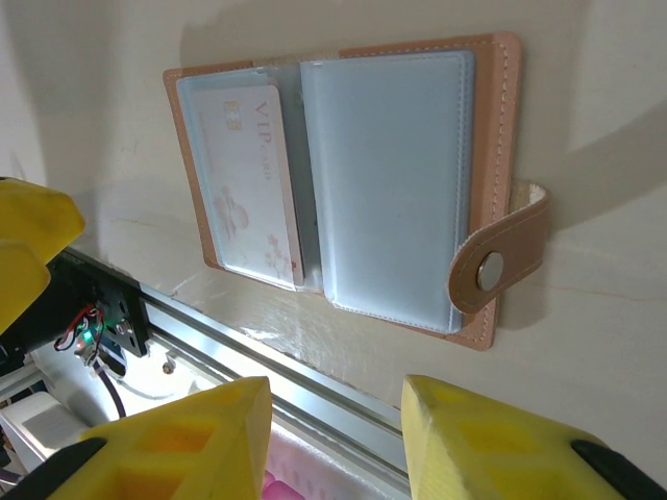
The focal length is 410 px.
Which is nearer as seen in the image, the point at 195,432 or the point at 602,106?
the point at 195,432

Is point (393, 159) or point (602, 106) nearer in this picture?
point (602, 106)

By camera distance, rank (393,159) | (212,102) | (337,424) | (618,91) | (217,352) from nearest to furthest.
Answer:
(618,91) → (393,159) → (212,102) → (337,424) → (217,352)

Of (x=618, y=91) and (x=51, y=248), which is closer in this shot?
(x=618, y=91)

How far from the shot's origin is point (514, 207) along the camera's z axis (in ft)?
0.403

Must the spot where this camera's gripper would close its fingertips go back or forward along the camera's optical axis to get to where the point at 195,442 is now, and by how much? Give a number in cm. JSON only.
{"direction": "back", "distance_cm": 2.3}

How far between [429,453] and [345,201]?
0.322ft

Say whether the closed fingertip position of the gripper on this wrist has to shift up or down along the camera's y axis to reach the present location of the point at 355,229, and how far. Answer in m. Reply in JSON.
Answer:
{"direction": "up", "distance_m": 0.041}

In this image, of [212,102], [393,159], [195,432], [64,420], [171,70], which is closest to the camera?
[195,432]

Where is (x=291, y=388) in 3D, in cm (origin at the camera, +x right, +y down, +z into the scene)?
(-2.4, 8.2, 24.4)

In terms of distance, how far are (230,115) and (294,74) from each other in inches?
1.50

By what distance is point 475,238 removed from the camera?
0.302 ft

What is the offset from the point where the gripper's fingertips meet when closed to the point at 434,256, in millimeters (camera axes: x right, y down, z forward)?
(33, -31, 45)

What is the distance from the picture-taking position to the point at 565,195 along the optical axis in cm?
11.7

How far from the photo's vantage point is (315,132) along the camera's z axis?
148mm

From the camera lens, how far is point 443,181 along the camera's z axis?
127 mm

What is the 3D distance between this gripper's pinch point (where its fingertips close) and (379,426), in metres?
0.127

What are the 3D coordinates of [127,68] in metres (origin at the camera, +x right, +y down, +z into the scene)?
(-0.110, -0.098, 0.218)

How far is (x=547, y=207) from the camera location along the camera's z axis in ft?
0.370

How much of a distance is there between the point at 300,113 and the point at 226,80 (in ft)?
0.130

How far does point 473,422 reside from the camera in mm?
70

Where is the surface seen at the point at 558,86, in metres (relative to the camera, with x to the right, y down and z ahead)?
(0.060, -0.043, 0.108)

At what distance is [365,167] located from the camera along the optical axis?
142 millimetres

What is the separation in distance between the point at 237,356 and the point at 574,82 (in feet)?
0.768

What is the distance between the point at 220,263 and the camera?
0.719 ft

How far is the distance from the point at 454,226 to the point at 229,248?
119mm

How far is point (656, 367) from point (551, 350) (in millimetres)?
28
